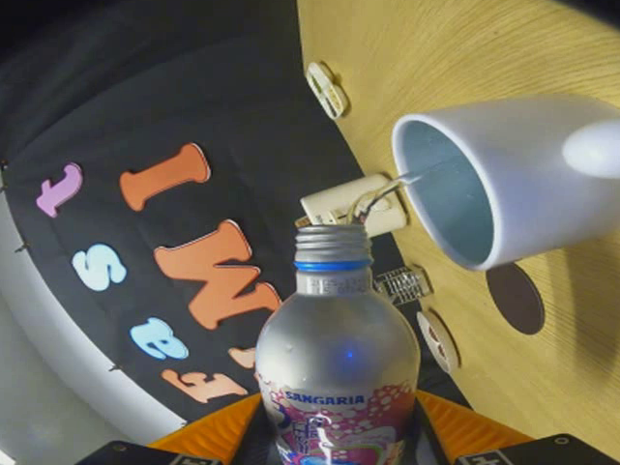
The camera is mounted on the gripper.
How far into the scene is pixel <437, 432>, counting from the camera (mm)?
Answer: Pixel <437, 432> sits 79 millimetres from the camera.
Please tell me the depth of the bottle located at <337, 378> as seen from the camera. [mm]
Answer: The camera sees the bottle located at <337, 378> at a depth of 87 millimetres.
Could you estimate how far pixel <306, 261> is from the camera (mm)?
Answer: The camera sees pixel <306, 261> at a depth of 105 millimetres.
